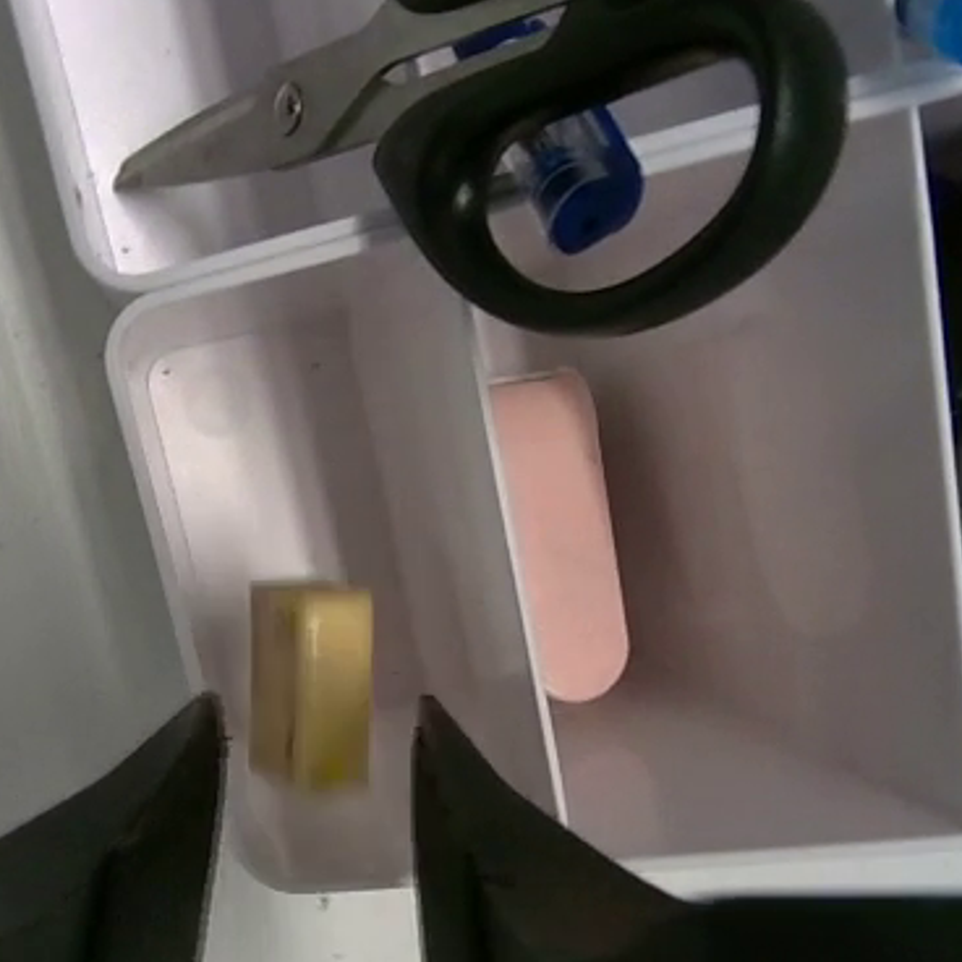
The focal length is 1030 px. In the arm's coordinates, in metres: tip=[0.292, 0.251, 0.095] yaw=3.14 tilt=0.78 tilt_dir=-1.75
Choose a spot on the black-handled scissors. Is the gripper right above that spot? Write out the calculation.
Black-handled scissors: at (628, 35)
Where the gripper would land: (269, 638)
Gap right in the picture ~ 0.021 m
Gap up in the picture ~ 0.075 m
Picture right, in the arm's axes = (cos(yaw), sin(yaw)) = (cos(3.14), sin(3.14)) = (-1.000, 0.002)
Picture up, in the arm's axes = (-sin(yaw), cos(yaw)) = (-0.002, -1.000)
Move = gap right * picture right + gap up * picture up = 0.021 * (-1.000, 0.002) + 0.075 * (-0.002, -1.000) = (-0.021, -0.075) m
New position = tip + move = (0.292, 0.251) + (-0.021, -0.075) = (0.271, 0.176) m
Distance to move = sqrt((-0.021)**2 + (-0.075)**2) = 0.078 m
Lined up (within 0.02 m)? 0.078 >= 0.02, so no
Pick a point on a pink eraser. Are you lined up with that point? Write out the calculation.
Pink eraser: at (542, 414)
Where the gripper would land: (269, 638)
Gap right in the picture ~ 0.050 m
Gap up in the picture ~ 0.048 m
Picture right, in the arm's axes = (cos(yaw), sin(yaw)) = (cos(3.14), sin(3.14)) = (-1.000, 0.002)
Picture up, in the arm's axes = (-sin(yaw), cos(yaw)) = (-0.002, -1.000)
Move = gap right * picture right + gap up * picture up = 0.050 * (-1.000, 0.002) + 0.048 * (-0.002, -1.000) = (-0.050, -0.048) m
New position = tip + move = (0.292, 0.251) + (-0.050, -0.048) = (0.242, 0.203) m
Distance to move = sqrt((-0.050)**2 + (-0.048)**2) = 0.069 m
Lined up (within 0.02 m)? 0.069 >= 0.02, so no
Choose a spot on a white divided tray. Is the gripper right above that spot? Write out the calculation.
White divided tray: at (134, 43)
Where the gripper would land: (269, 638)
Gap right in the picture ~ -0.028 m
Gap up in the picture ~ 0.122 m
Picture right, in the arm's axes = (cos(yaw), sin(yaw)) = (cos(3.14), sin(3.14)) = (-1.000, 0.002)
Picture up, in the arm's axes = (-sin(yaw), cos(yaw)) = (-0.002, -1.000)
Move = gap right * picture right + gap up * picture up = -0.028 * (-1.000, 0.002) + 0.122 * (-0.002, -1.000) = (0.028, -0.122) m
New position = tip + move = (0.292, 0.251) + (0.028, -0.122) = (0.320, 0.129) m
Distance to move = sqrt(0.028**2 + (-0.122)**2) = 0.125 m
Lined up (within 0.02 m)? 0.125 >= 0.02, so no
